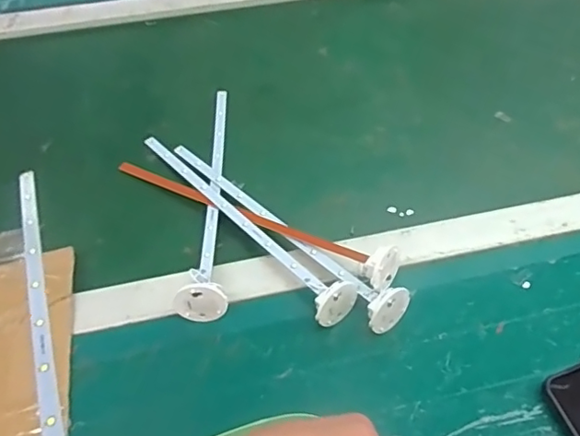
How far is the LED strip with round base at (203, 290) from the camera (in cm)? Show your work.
Endpoints: (227, 91), (181, 316)
Physical size ≈ 20.7 cm
Size in the image = sqrt((227 - 181)^2 + (316 - 91)^2) = 230 px
Focal length ≈ 560 px
Distance from the camera = focal length * physical size / size in the image = 560 * 20.7 / 230 = 50.4 cm
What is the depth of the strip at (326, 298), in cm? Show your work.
Endpoints: (143, 140), (352, 308)
Physical size ≈ 22.9 cm
Size in the image = sqrt((352 - 143)^2 + (308 - 140)^2) = 268 px
Distance from the camera = focal length * physical size / size in the image = 560 * 22.9 / 268 = 47.9 cm
